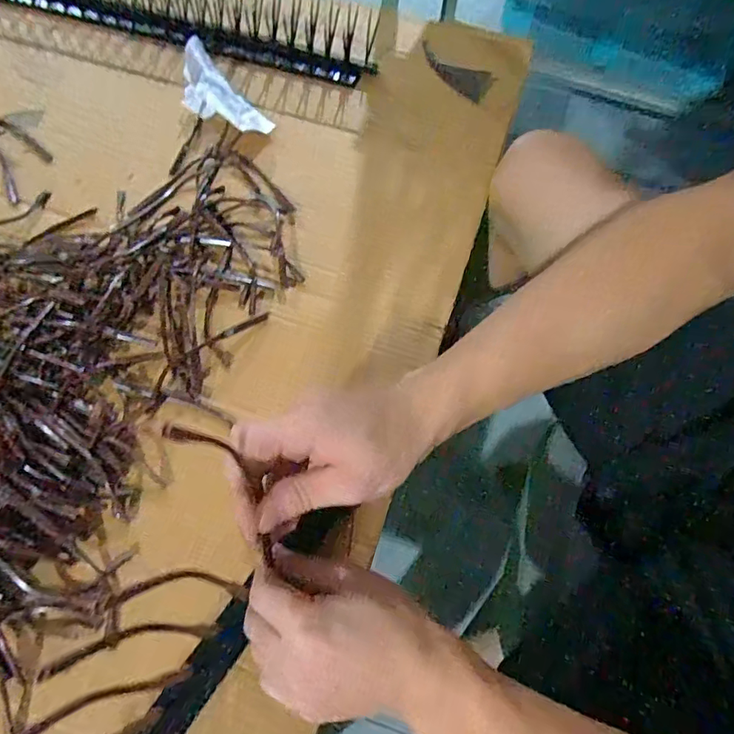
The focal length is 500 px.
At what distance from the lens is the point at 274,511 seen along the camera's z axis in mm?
285

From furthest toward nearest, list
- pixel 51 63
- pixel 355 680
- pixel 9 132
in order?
1. pixel 51 63
2. pixel 9 132
3. pixel 355 680

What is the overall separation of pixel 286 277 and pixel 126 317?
14.7 cm

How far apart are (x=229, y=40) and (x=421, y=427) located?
581 millimetres

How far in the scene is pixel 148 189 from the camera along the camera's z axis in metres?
0.52

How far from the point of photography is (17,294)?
1.429 ft

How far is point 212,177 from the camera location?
1.728 feet

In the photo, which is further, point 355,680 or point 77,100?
point 77,100

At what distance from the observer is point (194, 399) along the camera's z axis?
0.42 metres

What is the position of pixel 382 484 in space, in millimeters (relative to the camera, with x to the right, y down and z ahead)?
(9, 68, 293)

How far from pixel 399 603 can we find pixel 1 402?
0.33 metres

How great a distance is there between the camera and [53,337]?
42.2 centimetres

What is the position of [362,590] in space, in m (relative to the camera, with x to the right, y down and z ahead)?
(-0.003, 0.133, 0.299)

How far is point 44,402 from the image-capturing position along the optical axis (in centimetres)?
39.1

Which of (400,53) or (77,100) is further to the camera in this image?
(400,53)

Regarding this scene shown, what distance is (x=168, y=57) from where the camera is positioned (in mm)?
618

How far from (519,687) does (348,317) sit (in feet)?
1.03

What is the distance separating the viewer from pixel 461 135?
2.041ft

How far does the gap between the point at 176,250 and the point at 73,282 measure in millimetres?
93

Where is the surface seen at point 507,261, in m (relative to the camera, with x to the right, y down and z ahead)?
(0.158, -0.118, 0.562)

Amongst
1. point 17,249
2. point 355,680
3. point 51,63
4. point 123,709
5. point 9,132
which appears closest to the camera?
point 355,680

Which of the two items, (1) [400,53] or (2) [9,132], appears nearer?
(2) [9,132]

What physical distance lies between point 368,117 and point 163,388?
401 millimetres
